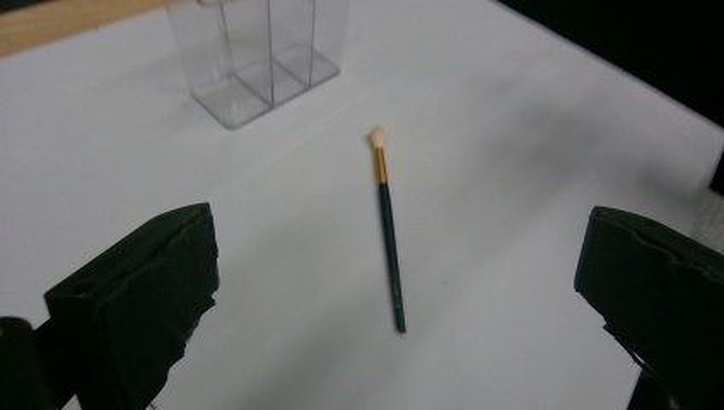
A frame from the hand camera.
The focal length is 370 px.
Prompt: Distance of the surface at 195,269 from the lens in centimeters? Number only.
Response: 7.8

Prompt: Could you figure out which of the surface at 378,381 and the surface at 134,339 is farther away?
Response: surface at 378,381

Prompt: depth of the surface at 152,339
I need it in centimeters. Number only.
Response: 6.4

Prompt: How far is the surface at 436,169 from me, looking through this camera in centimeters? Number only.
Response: 30.3

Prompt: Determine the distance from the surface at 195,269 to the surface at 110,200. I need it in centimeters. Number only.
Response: 21.4

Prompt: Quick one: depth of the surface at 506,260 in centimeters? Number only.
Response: 26.6

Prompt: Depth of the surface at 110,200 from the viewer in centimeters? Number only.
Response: 24.5

